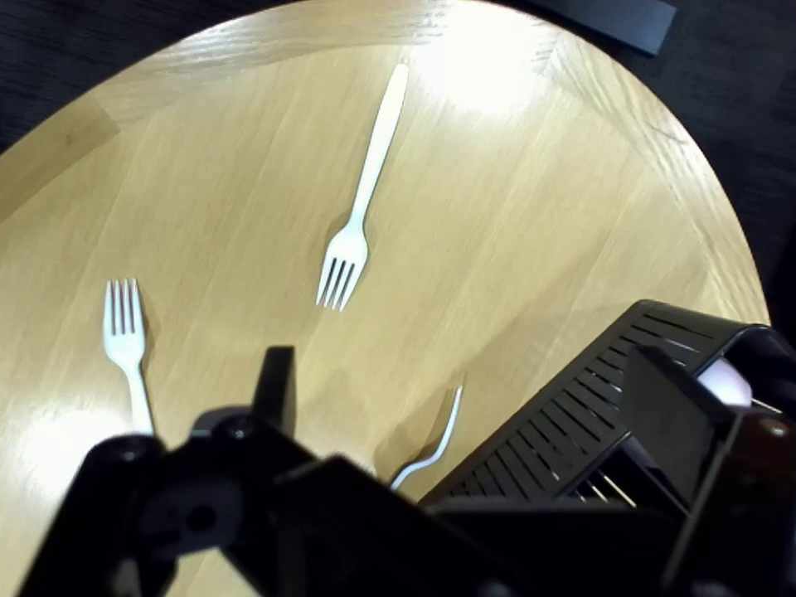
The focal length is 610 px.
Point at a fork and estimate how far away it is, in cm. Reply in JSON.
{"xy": [347, 247], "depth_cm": 39.0}
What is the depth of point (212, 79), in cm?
37.0
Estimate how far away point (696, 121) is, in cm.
93.6
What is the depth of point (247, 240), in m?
0.39
